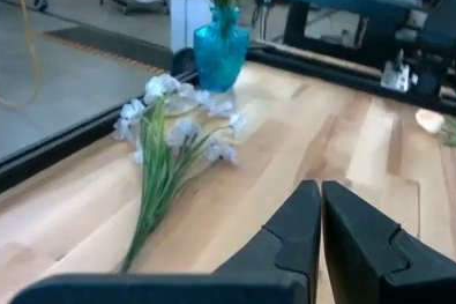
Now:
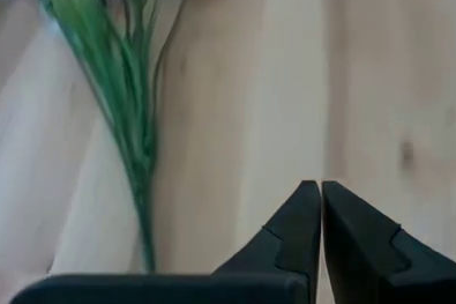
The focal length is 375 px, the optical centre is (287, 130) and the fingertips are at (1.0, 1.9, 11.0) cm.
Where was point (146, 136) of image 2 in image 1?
[158, 208]
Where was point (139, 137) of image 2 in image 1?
[155, 208]
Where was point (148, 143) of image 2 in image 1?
[158, 212]
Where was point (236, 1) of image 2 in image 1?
[241, 173]
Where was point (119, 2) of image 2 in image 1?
[176, 153]
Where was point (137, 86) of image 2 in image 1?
[166, 187]
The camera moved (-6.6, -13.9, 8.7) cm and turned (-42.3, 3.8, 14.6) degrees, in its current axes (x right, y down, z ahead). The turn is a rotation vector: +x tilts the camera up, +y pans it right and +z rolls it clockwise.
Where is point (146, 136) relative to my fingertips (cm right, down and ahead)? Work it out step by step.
In image 1: (158, 208)
Lens distortion: small
With the camera's turn undone = (158, 208) rotated by (42.3, -3.8, -14.6) degrees = (102, -48)
Disparity in y = -48 - 136 = -184 px
Pixels from centre = -48 - 130 = -178 px
Depth = (focal length · move down - pixels from centre · move ahead) / disparity = (375 · (-13.9) - (-178) · 8.7) / (-184) = (-5212.5 - (-1548.6)) / (-184) = -3663.9 / (-184) = 19.9 cm
Right of the camera = (x - centre x) · depth / focal length = (146 - 287) · 19.9 / 375 = -7.5 cm
Down from the camera = (y - centre y) · depth / focal length = (136 - 130) · 19.9 / 375 = 0.3 cm
From the fingertips = (right, down, depth) - fingertips = (-7.5, 0.3, 19.9) - (1.0, 1.9, 11.0) = (-8.5, -1.6, 8.9) cm
Between the fingers? no
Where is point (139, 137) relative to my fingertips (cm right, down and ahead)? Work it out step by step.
In image 1: (155, 208)
Lens distortion: small
With the camera's turn undone = (155, 208) rotated by (42.3, -3.8, -14.6) degrees = (99, -47)
Disparity in y = -47 - 137 = -184 px
Pixels from centre = -47 - 130 = -177 px
Depth = (focal length · move down - pixels from centre · move ahead) / disparity = (375 · (-13.9) - (-177) · 8.7) / (-184) = (-5212.5 - (-1539.9)) / (-184) = -3672.6 / (-184) = 20.0 cm
Right of the camera = (x - centre x) · depth / focal length = (139 - 287) · 20.0 / 375 = -7.9 cm
Down from the camera = (y - centre y) · depth / focal length = (137 - 130) · 20.0 / 375 = 0.4 cm
From the fingertips = (right, down, depth) - fingertips = (-7.9, 0.4, 20.0) - (1.0, 1.9, 11.0) = (-8.9, -1.5, 9.0) cm
Between the fingers? no
